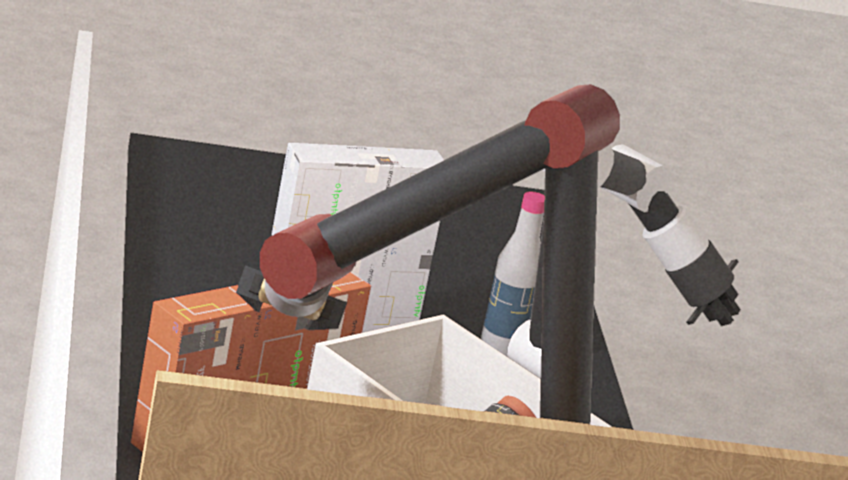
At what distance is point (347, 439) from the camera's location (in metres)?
2.516

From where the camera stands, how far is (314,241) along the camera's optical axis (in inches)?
104.53

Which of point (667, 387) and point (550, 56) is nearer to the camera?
point (667, 387)

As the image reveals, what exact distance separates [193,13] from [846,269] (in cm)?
184.5

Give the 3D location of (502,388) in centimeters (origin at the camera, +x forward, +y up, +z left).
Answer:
(316.4, -17.4, -9.2)

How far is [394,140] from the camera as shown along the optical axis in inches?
252.10

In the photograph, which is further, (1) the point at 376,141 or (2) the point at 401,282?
(1) the point at 376,141

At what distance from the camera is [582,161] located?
105.20 inches

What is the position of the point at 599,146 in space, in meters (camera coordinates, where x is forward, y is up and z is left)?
(2.680, 0.093, -0.174)

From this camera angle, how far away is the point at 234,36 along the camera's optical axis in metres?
6.837

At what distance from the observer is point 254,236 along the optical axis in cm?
375.0

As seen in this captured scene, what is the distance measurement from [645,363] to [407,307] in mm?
2181

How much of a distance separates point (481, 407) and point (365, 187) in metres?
0.330

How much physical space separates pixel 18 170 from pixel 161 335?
2833 millimetres

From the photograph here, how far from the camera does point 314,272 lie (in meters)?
2.648

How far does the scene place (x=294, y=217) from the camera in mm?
3325
